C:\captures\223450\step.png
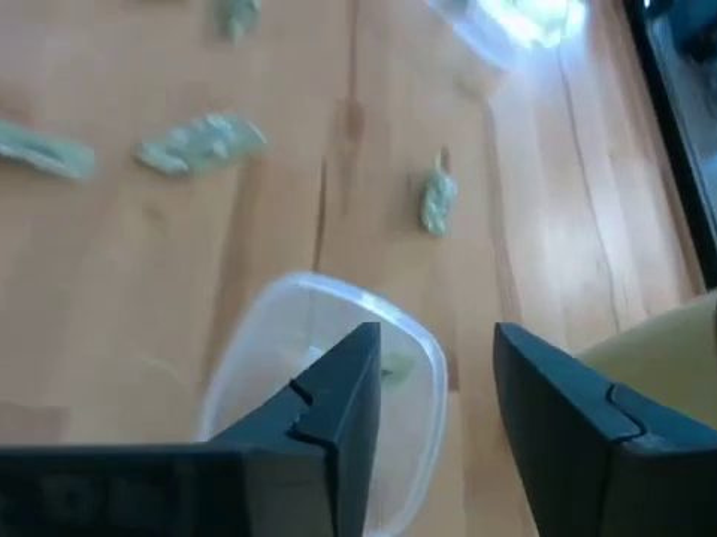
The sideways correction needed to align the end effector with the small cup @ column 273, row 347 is three inches to the left.
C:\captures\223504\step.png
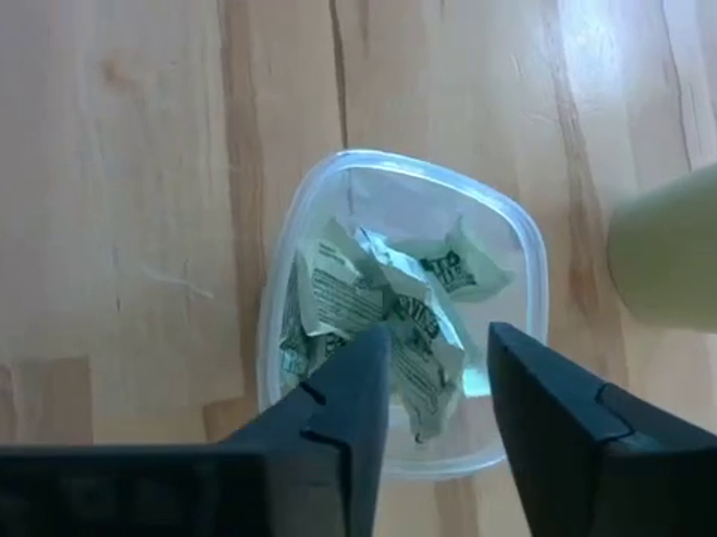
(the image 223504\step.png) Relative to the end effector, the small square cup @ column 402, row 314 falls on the left.
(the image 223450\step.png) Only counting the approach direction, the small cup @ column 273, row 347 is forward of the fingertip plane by four inches.
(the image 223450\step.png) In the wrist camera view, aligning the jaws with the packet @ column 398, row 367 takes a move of one inch to the left and two inches down.
